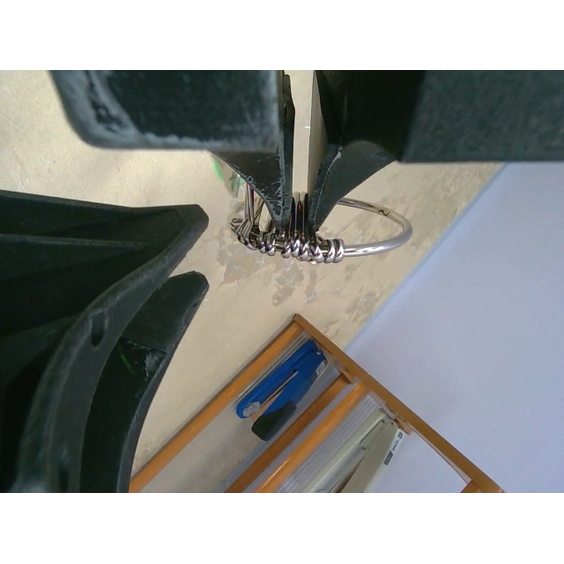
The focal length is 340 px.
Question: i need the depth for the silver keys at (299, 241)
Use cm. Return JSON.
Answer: {"answer_cm": 12.5}

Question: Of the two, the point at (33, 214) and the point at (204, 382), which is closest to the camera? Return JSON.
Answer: {"answer": "point at (33, 214)"}

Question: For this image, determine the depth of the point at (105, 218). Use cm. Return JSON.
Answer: {"answer_cm": 12.7}

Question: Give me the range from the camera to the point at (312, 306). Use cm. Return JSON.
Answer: {"answer_cm": 51.0}

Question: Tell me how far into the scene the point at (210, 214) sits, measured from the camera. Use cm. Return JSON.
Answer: {"answer_cm": 37.7}

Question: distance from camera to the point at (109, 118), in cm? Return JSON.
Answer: {"answer_cm": 3.2}

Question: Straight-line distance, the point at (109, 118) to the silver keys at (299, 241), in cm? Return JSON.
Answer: {"answer_cm": 9.6}

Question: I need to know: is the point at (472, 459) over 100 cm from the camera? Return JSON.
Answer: {"answer": false}

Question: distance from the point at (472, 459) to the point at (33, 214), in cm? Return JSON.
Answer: {"answer_cm": 52.6}

